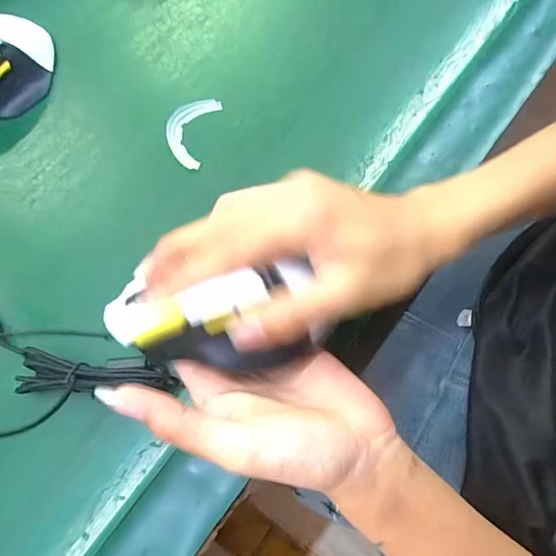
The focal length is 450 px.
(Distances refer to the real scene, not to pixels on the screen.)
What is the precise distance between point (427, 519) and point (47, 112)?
403 mm

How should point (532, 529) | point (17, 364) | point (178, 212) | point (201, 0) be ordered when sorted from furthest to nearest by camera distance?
point (201, 0)
point (178, 212)
point (17, 364)
point (532, 529)

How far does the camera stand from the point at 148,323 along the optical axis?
0.215 meters

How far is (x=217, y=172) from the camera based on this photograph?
36.5cm

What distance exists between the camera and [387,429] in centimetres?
22.9

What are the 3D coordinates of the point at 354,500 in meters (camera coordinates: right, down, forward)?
(0.038, 0.111, 0.208)

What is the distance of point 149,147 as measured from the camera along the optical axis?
0.371m

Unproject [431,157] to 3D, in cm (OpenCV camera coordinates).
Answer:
(12.4, -9.5, 35.6)

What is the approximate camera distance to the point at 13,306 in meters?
0.339

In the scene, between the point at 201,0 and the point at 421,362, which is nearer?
the point at 421,362

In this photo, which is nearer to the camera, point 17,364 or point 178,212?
point 17,364

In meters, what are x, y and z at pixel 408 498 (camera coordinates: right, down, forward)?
(0.068, 0.116, 0.218)

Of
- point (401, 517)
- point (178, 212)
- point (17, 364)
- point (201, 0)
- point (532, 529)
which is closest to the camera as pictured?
point (401, 517)

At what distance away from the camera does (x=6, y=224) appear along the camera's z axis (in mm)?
364

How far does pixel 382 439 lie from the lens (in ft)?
0.736

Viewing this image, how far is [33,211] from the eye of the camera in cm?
36.8

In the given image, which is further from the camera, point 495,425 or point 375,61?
point 375,61

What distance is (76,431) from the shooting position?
30.4 centimetres

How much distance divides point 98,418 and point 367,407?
0.184 meters

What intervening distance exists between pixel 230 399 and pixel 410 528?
115mm

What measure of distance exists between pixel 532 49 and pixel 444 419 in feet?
1.048

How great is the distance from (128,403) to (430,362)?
0.257 m

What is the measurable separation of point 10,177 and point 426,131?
1.079 feet
